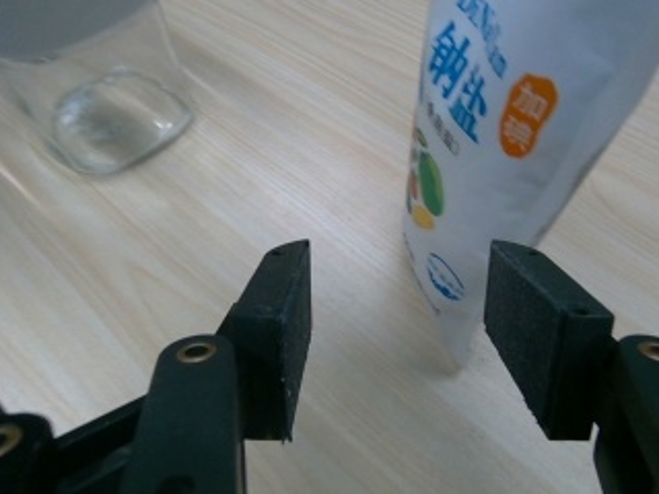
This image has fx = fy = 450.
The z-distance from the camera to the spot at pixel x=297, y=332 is 9 centimetres.
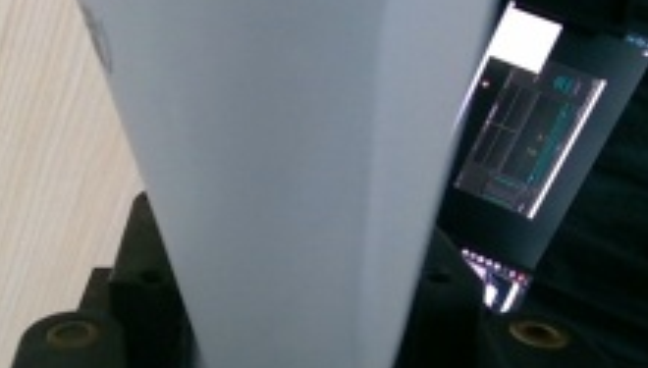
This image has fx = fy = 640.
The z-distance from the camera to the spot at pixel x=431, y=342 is 8 centimetres.
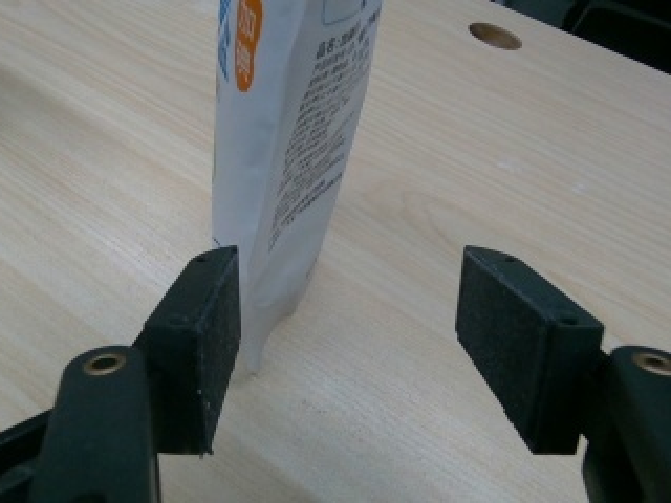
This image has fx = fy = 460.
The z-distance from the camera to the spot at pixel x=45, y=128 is 22 centimetres.
